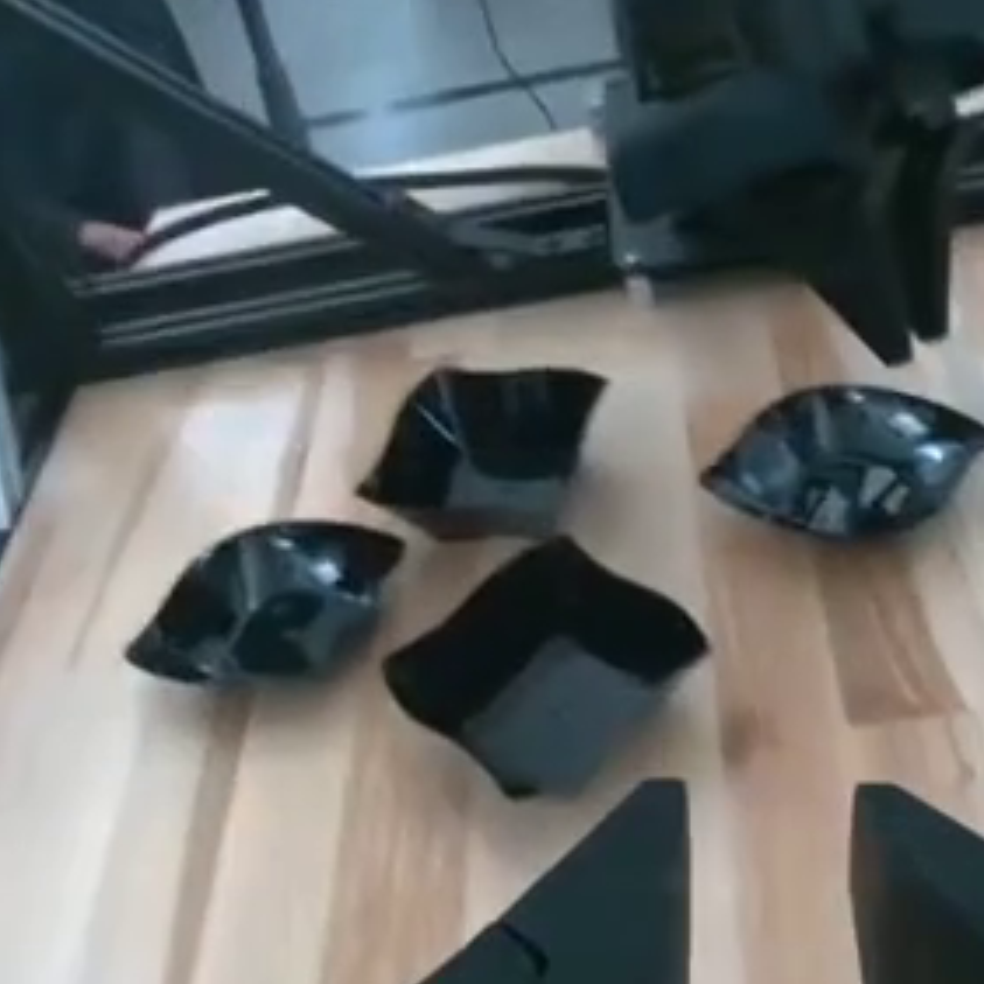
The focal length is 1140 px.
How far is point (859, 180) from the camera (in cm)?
35.0
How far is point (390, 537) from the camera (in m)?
0.451
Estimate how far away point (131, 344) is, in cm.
59.3
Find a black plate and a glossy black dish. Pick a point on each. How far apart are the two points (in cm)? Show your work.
Black plate: pixel (267, 611), depth ~ 43.7 cm
Glossy black dish: pixel (534, 681), depth ~ 40.7 cm
Offset in the image plane ~ 10.9 cm
Depth offset = 43.7 - 40.7 = 3.0 cm
Total distance = sqrt(offset in the image plane**2 + depth offset**2) = sqrt(10.9**2 + 3.0**2) = 11.3 cm
